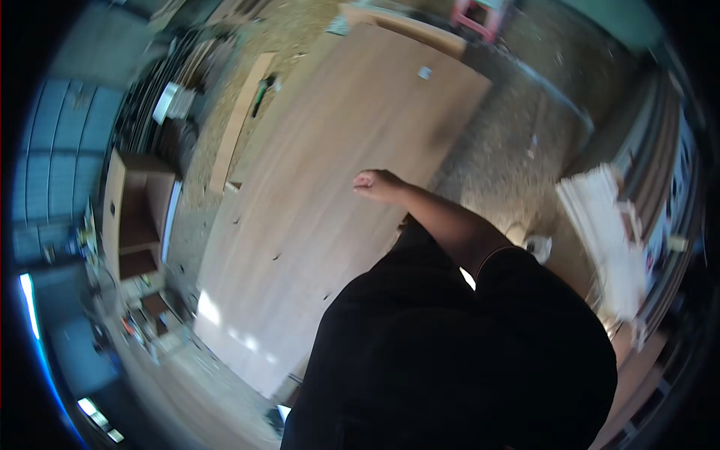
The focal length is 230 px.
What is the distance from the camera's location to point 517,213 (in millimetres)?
1192

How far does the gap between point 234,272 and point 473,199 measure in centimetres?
129.6

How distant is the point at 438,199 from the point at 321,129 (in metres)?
0.545

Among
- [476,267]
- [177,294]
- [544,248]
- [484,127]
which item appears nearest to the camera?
[476,267]

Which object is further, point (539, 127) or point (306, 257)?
point (539, 127)

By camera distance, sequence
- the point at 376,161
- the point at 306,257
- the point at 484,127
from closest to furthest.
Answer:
1. the point at 376,161
2. the point at 306,257
3. the point at 484,127

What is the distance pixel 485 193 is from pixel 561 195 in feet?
1.867

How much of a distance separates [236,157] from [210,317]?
3.583ft

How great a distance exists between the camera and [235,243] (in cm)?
88.5

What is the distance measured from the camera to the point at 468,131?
117.0 cm

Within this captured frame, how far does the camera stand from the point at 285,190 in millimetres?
819

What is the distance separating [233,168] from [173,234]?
3.283 ft

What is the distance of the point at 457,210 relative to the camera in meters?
0.385

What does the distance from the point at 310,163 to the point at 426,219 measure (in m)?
0.524

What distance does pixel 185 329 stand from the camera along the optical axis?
5.250 feet

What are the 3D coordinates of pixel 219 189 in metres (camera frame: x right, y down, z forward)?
(-1.113, -0.273, 1.459)

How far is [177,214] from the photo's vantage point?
1.574m

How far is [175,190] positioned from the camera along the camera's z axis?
150.7 cm

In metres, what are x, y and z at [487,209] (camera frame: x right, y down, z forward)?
(0.698, -0.097, 1.227)

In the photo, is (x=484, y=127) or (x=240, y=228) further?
(x=484, y=127)

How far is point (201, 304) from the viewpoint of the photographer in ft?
3.167

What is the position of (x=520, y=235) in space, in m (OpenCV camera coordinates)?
(0.916, 0.054, 1.185)

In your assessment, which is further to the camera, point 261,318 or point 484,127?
point 484,127
